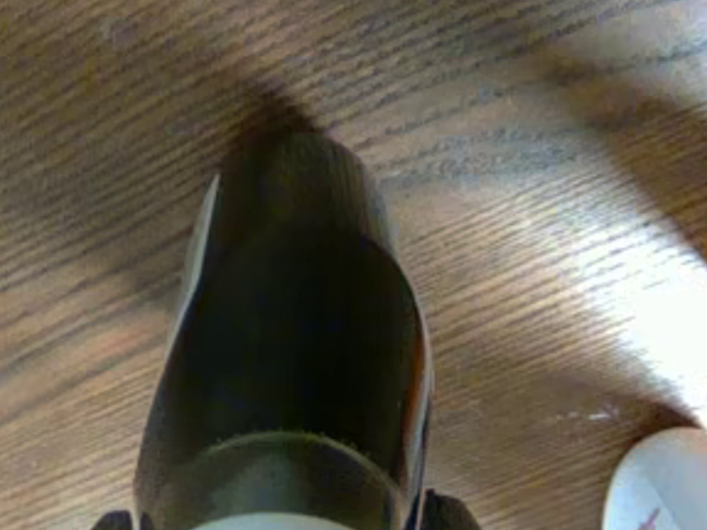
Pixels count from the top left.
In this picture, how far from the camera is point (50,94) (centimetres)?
14.5cm
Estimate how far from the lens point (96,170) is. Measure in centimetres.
15.1cm
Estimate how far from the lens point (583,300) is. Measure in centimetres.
17.3cm
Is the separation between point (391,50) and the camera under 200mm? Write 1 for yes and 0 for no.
1
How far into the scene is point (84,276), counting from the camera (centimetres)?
16.0cm
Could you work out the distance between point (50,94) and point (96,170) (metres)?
0.017m
